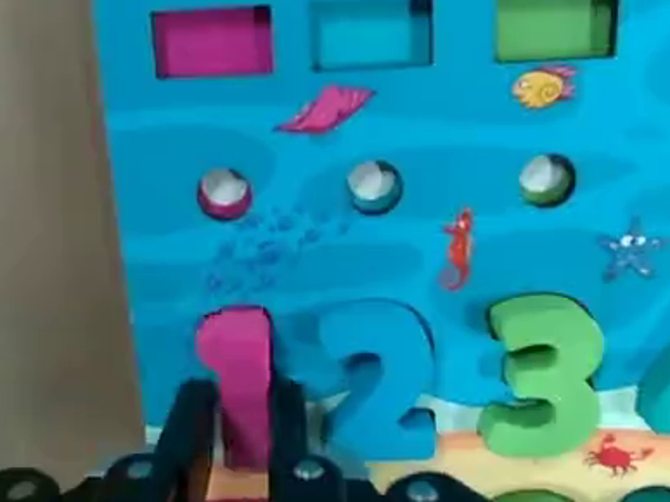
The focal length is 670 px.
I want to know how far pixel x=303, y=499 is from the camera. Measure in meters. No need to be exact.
0.10 meters
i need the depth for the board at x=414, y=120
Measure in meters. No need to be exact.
0.14 meters
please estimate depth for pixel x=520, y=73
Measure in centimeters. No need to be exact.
14 centimeters
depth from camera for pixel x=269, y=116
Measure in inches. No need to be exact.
6 inches
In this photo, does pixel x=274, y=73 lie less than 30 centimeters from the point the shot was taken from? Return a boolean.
true
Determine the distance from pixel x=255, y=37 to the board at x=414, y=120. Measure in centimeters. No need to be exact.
4 centimeters
